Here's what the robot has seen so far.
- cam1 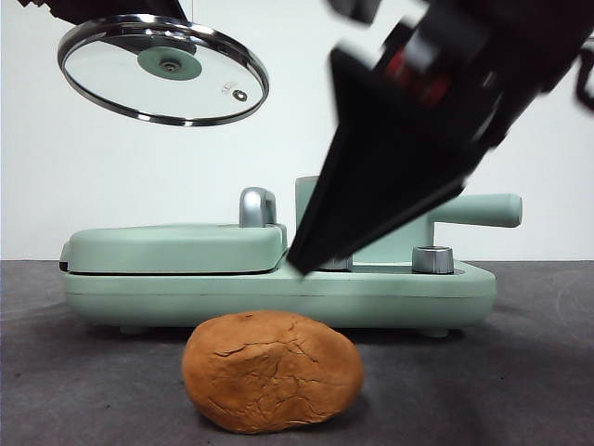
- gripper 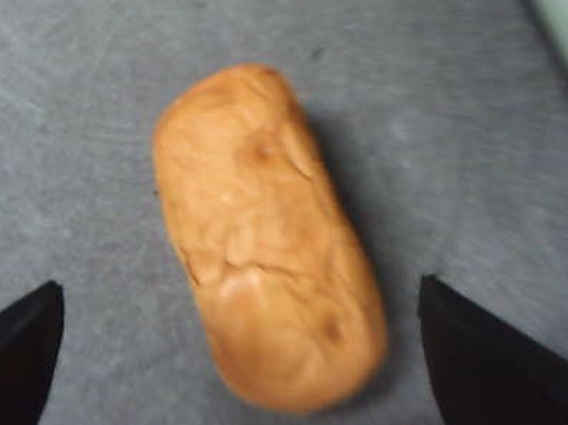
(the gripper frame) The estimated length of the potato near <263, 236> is nine centimetres.
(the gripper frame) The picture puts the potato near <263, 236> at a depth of sixteen centimetres.
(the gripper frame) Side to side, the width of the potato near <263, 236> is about four centimetres.
